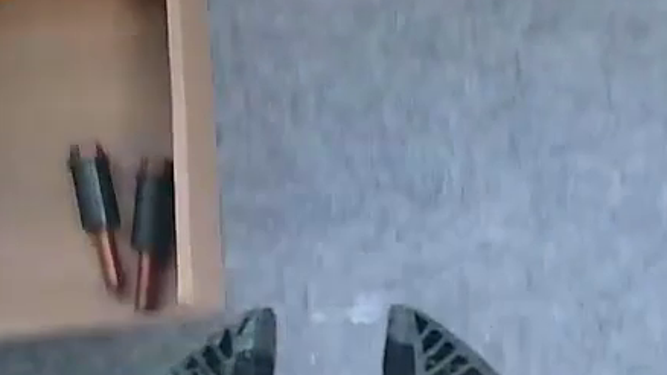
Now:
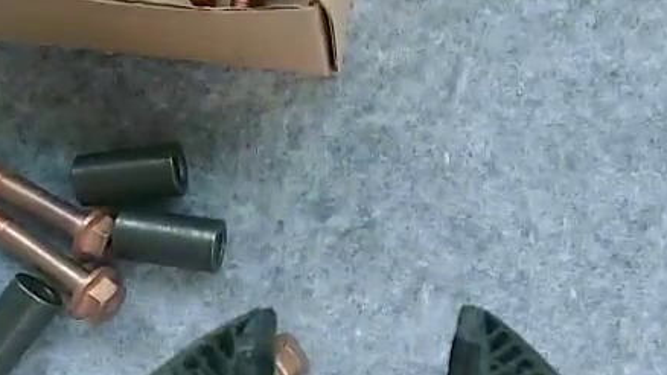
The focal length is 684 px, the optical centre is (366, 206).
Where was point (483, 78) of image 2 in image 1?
[326, 293]
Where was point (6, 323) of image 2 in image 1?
out of view
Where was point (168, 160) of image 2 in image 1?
out of view
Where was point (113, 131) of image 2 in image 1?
out of view
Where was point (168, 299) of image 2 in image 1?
out of view
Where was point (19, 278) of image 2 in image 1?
out of view
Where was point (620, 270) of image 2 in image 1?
out of view
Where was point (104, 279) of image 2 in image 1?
out of view
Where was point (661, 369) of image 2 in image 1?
out of view
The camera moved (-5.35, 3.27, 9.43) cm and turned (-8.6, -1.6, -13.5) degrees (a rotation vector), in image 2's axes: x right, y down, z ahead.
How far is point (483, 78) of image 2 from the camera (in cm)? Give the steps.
Match in image 1: (326, 293)
Lens distortion: small
Corrected for the turn = (326, 293) rotated by (8.6, 1.6, 13.5) degrees = (338, 181)
Shift in x = 338 - 483 = -145 px
Pixels from centre = 338 - 366 = -28 px
Depth = (focal length * move right - pixels from centre * move ahead) / shift = (684 * (-5.35) - (-28) * 9.43) / (-145) = (-3659.4 - (-264.04)) / (-145) = -3395.36 / (-145) = 23.4 cm
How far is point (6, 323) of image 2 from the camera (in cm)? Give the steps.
Match in image 1: out of view, so can't triangulate
Depth: about 22.4 cm
